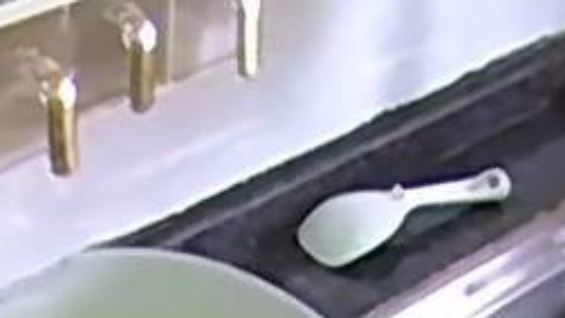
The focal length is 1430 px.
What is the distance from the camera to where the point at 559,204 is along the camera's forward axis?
1.304 metres

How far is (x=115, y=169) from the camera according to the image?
3.425 ft

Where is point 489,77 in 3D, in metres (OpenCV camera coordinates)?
(0.193, -0.076, 1.354)

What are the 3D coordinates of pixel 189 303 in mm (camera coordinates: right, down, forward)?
(-59, 92, 911)

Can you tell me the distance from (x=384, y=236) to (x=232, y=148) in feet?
0.468

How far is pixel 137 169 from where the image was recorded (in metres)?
1.049

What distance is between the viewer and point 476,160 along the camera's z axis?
4.256 feet

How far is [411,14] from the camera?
4.026 ft

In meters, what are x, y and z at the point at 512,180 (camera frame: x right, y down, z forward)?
(0.200, 0.019, 1.261)

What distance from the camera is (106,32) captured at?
82.0 cm

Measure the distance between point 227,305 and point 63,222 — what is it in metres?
0.200

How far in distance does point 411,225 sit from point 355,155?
77 millimetres

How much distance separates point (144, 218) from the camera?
3.458 feet

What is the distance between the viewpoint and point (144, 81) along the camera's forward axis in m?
0.834

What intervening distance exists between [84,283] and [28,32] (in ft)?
0.731

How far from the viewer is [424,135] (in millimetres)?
1285

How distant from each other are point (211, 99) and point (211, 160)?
0.158 ft

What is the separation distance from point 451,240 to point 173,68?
1.225 feet
